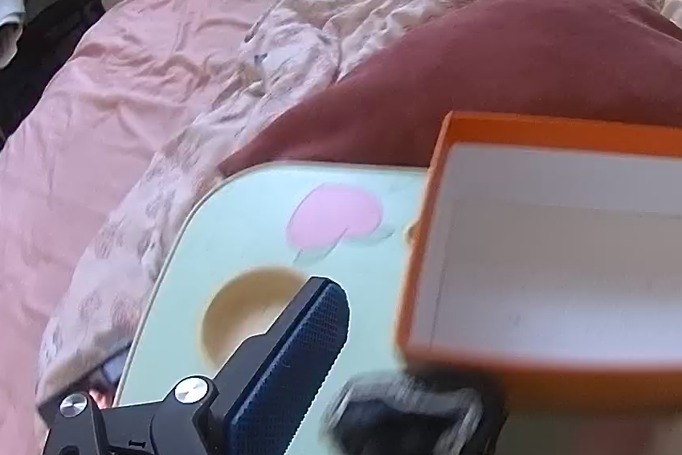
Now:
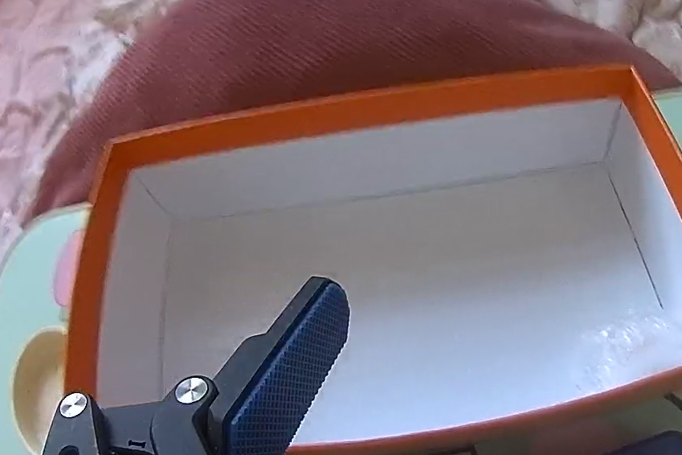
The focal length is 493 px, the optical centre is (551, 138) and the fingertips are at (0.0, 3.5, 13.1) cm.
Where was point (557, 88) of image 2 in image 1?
out of view
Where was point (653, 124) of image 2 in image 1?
out of view
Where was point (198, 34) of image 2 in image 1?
[493, 48]
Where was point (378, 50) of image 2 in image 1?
[664, 101]
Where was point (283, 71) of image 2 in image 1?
[584, 98]
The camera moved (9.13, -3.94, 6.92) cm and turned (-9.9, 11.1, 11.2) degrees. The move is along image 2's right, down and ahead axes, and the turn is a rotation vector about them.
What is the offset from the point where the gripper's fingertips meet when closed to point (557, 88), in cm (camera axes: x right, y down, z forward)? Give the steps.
Same point in image 1: out of view, so can't triangulate
Depth by eye ≈ 20.3 cm
Right of the camera = (x - centre x) × depth / focal length = (557 - 551) × 20.3 / 493 = 0.2 cm
Down from the camera = (y - centre y) × depth / focal length = (88 - 138) × 20.3 / 493 = -2.1 cm
From the fingertips = (right, down, depth) - fingertips = (0.2, -2.1, 20.3) - (0.0, 3.5, 13.1) = (0.2, -5.6, 7.2) cm
Would the fingertips close on that exact spot? no
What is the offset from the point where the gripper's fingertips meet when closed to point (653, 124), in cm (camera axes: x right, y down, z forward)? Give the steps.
Same point in image 1: out of view, so can't triangulate
Depth by eye ≈ 19.8 cm
Right of the camera = (x - centre x) × depth / focal length = (653 - 551) × 19.8 / 493 = 4.1 cm
Down from the camera = (y - centre y) × depth / focal length = (124 - 138) × 19.8 / 493 = -0.6 cm
From the fingertips = (right, down, depth) - fingertips = (4.1, -0.6, 19.8) - (0.0, 3.5, 13.1) = (4.1, -4.1, 6.7) cm
Would the fingertips close on that exact spot? no
